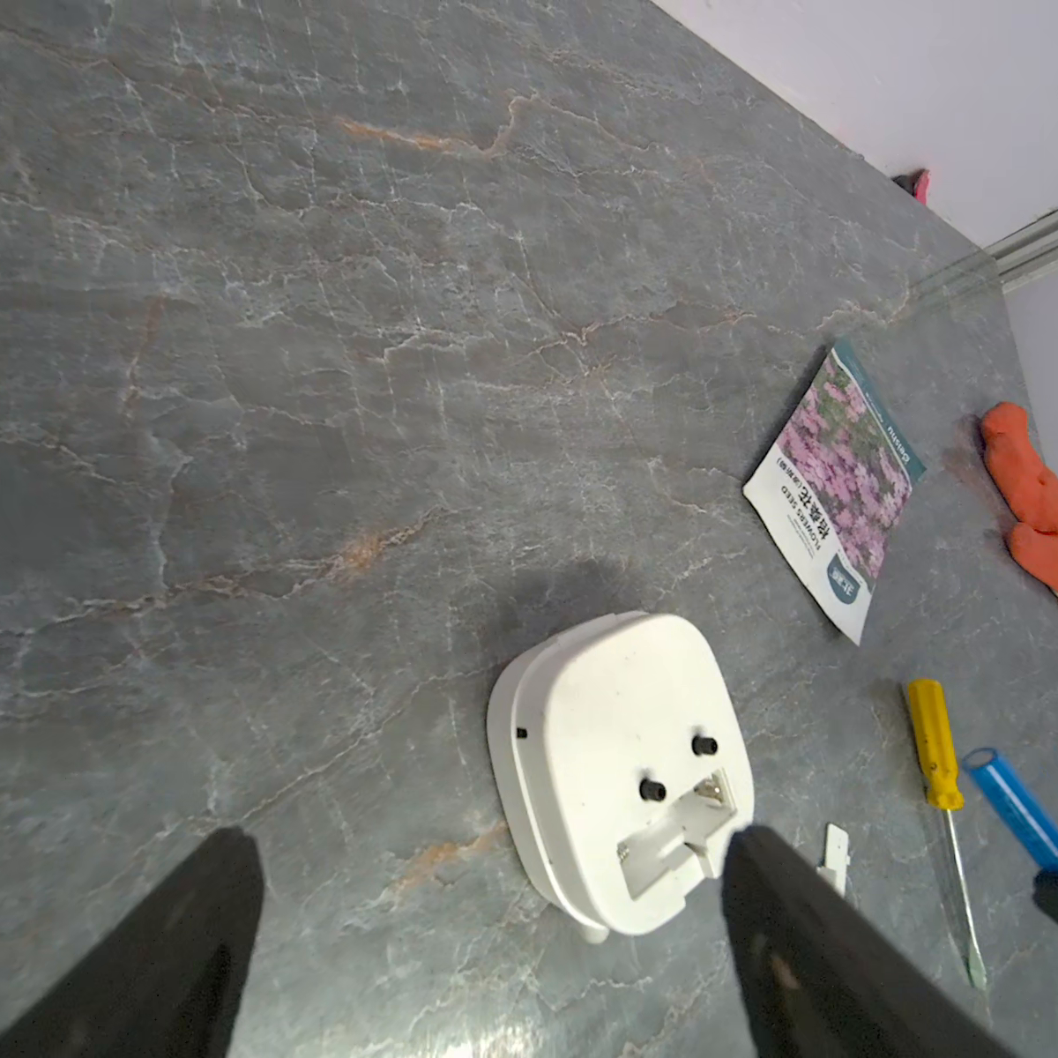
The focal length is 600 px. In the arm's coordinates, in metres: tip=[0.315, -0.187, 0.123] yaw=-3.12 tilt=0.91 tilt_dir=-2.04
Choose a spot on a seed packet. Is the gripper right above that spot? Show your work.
Seed packet: pixel (838, 487)
Going straight down, the gripper lands at: (303, 790)
Gap right in the picture ≈ 0.303 m
Gap up in the picture ≈ 0.142 m
Picture right, in the arm's axes = (cos(yaw), sin(yaw)) = (cos(-3.12), sin(-3.12)) = (-1.000, -0.022)
Picture up, in the arm's axes = (-sin(yaw), cos(yaw)) = (0.022, -1.000)
Move = gap right * picture right + gap up * picture up = 0.303 * (-1.000, -0.022) + 0.142 * (0.022, -1.000) = (-0.300, -0.149) m
Target = tip + move = (0.315, -0.187) + (-0.300, -0.149) = (0.015, -0.336) m
Length of the move = sqrt((-0.300)^2 + (-0.149)^2) = 0.335 m
Lined up (within 0.02 m)? 0.335 >= 0.02, so no
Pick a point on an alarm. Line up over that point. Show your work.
Alarm: pixel (618, 769)
Going straight down, the gripper lands at: (303, 790)
Gap right in the picture ≈ 0.092 m
Gap up in the picture ≈ 0.005 m
Picture right, in the arm's axes = (cos(yaw), sin(yaw)) = (cos(-3.12), sin(-3.12)) = (-1.000, -0.022)
Picture up, in the arm's axes = (-sin(yaw), cos(yaw)) = (0.022, -1.000)
Move = gap right * picture right + gap up * picture up = 0.092 * (-1.000, -0.022) + 0.005 * (0.022, -1.000) = (-0.092, -0.007) m
Target = tip + move = (0.315, -0.187) + (-0.092, -0.007) = (0.223, -0.194) m
Length of the move = sqrt((-0.092)^2 + (-0.007)^2) = 0.092 m
Lined up before moving (within 0.02 m)? 0.092 >= 0.02, so no
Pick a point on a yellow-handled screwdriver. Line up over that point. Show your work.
Yellow-handled screwdriver: pixel (935, 742)
Going straight down, the gripper lands at: (303, 790)
Gap right in the picture ≈ 0.359 m
Gap up in the picture ≈ 0.004 m
Picture right, in the arm's axes = (cos(yaw), sin(yaw)) = (cos(-3.12), sin(-3.12)) = (-1.000, -0.022)
Picture up, in the arm's axes = (-sin(yaw), cos(yaw)) = (0.022, -1.000)
Move = gap right * picture right + gap up * picture up = 0.359 * (-1.000, -0.022) + 0.004 * (0.022, -1.000) = (-0.359, -0.012) m
Target = tip + move = (0.315, -0.187) + (-0.359, -0.012) = (-0.044, -0.199) m
Length of the move = sqrt((-0.359)^2 + (-0.012)^2) = 0.359 m
Lined up before moving (within 0.02 m)? 0.359 >= 0.02, so no
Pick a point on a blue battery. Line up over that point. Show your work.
Blue battery: pixel (1019, 822)
Going straight down, the gripper lands at: (303, 790)
Gap right in the picture ≈ 0.233 m
Gap up in the picture ≈ -0.015 m
Picture right, in the arm's axes = (cos(yaw), sin(yaw)) = (cos(-3.12), sin(-3.12)) = (-1.000, -0.022)
Picture up, in the arm's axes = (-sin(yaw), cos(yaw)) = (0.022, -1.000)
Move = gap right * picture right + gap up * picture up = 0.233 * (-1.000, -0.022) + (-0.015) * (0.022, -1.000) = (-0.233, 0.010) m
Target = tip + move = (0.315, -0.187) + (-0.233, 0.010) = (0.082, -0.177) m
Length of the move = sqrt((-0.233)^2 + 0.010^2) = 0.233 m
Lined up before moving (within 0.02 m)? 0.233 >= 0.02, so no
